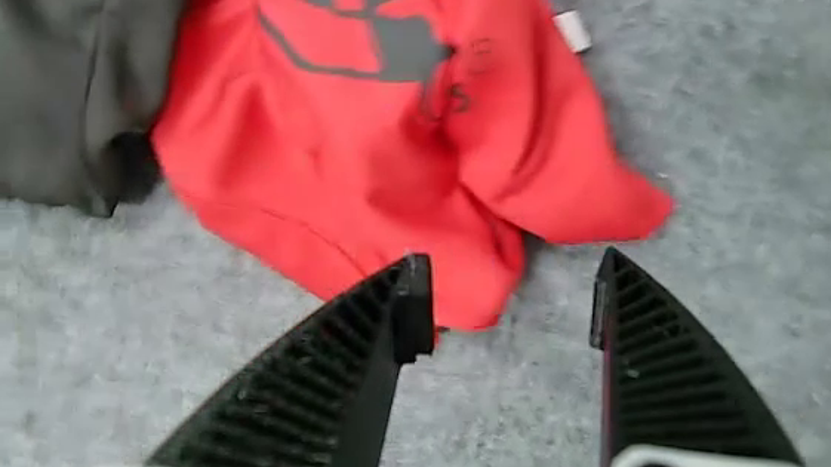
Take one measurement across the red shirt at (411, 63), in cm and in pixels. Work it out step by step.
Real size ≈ 14.8 cm
Endpoints: (156, 146), (551, 19)
Size in the image = √((551 − 156)² + (146 − 19)²) = 415 px
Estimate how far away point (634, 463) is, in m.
0.075
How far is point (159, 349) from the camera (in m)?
0.278
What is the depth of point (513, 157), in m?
0.214
